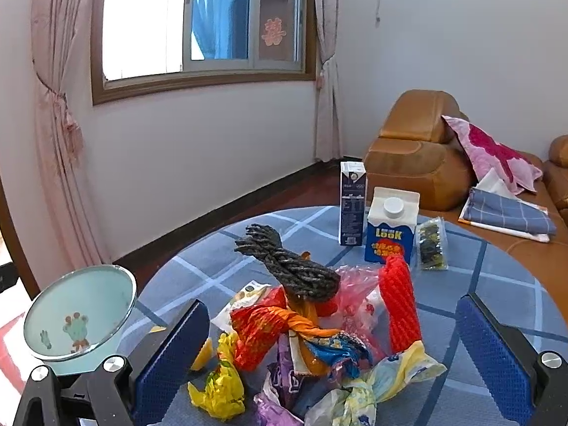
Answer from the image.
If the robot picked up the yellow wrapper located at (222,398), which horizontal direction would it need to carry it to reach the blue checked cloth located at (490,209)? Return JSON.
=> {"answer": "right"}
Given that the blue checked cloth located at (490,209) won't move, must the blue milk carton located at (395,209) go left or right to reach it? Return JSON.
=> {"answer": "right"}
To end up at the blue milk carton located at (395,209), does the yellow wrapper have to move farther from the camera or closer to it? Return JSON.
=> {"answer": "farther"}
